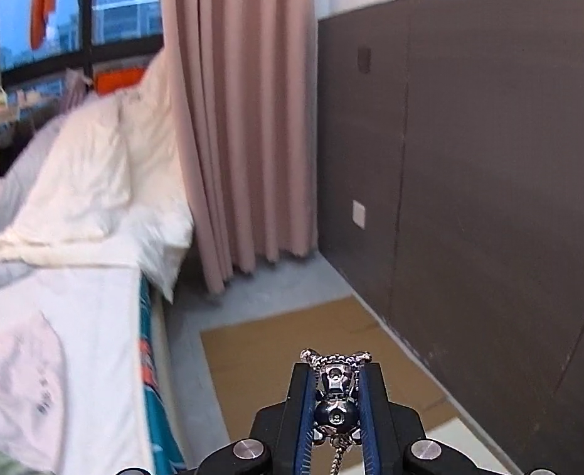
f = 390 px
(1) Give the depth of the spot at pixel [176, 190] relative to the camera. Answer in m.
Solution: I'd estimate 1.528 m.
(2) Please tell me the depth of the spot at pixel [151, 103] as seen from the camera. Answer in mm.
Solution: It's roughly 1700 mm from the lens.
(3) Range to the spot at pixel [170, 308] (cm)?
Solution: About 165.3 cm.
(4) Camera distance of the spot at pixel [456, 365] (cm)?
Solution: It's 107.0 cm away.
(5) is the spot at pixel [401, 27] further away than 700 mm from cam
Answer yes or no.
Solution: yes
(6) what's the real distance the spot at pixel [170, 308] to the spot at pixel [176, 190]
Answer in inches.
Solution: Around 20.6 in.
